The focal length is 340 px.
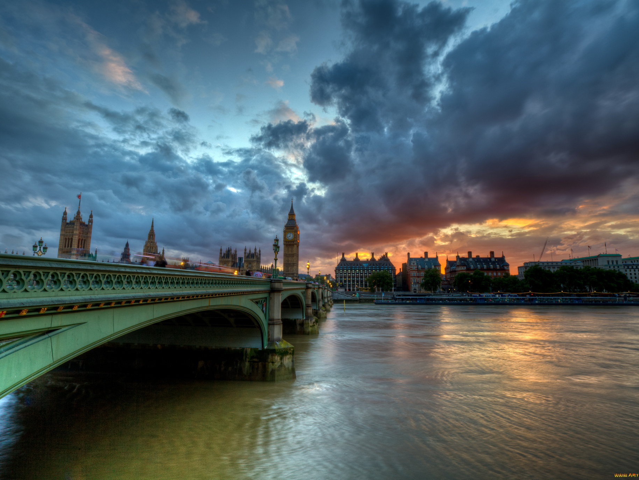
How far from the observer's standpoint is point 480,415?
566 inches

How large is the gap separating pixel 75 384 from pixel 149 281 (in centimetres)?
1356

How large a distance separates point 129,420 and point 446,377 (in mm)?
16930

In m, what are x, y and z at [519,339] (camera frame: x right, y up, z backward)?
(21.51, -10.86, -37.41)

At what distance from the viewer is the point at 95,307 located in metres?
6.96

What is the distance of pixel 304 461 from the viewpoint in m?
10.4

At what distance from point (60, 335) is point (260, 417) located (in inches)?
373

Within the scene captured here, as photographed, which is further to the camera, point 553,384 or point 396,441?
point 553,384

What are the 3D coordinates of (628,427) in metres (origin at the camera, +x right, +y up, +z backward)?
(11.79, -7.17, -13.38)

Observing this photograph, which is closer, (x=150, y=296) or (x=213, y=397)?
(x=150, y=296)

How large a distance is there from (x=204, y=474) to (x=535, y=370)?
73.2 feet

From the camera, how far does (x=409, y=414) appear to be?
14.3 metres

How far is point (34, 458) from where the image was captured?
10.2 meters

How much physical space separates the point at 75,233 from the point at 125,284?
51.4m

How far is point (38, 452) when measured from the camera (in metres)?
10.5

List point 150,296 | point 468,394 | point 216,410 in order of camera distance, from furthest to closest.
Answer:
point 468,394 → point 216,410 → point 150,296

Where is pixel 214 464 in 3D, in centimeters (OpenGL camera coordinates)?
(-315, -671, -1002)

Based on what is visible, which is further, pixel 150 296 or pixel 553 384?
pixel 553 384

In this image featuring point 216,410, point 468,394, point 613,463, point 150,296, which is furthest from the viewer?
point 468,394

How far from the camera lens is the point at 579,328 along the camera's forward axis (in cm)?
4783

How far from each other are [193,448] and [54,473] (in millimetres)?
3745

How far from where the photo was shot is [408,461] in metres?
10.4

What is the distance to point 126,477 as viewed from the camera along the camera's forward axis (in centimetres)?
913
